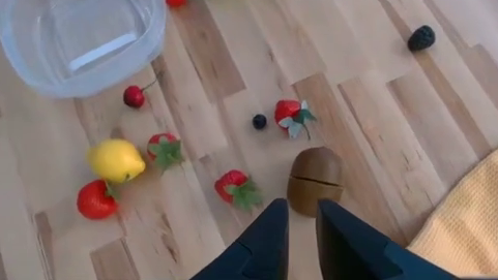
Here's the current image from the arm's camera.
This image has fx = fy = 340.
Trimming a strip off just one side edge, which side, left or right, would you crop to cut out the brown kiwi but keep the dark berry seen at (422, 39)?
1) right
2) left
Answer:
2
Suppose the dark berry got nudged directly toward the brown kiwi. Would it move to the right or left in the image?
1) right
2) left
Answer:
2
